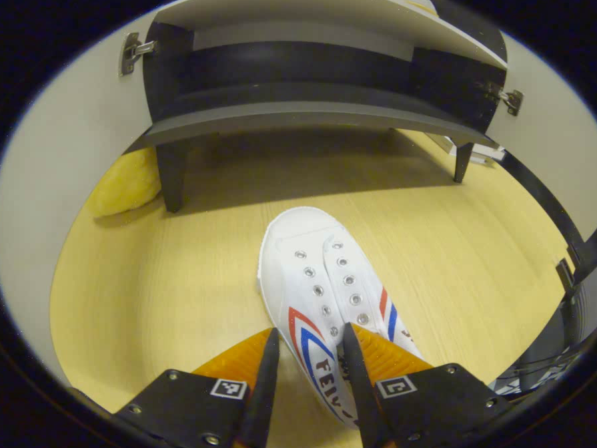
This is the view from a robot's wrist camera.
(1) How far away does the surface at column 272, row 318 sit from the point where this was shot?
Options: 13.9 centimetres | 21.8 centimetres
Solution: 13.9 centimetres
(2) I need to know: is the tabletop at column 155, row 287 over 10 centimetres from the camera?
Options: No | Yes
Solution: Yes
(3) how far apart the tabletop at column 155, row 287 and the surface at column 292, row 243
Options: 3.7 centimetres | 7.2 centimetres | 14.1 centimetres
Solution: 14.1 centimetres
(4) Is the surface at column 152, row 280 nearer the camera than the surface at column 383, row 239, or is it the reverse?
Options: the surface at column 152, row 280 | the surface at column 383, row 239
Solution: the surface at column 152, row 280
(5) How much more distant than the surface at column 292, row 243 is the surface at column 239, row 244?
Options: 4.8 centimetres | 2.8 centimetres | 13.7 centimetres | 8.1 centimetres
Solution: 2.8 centimetres
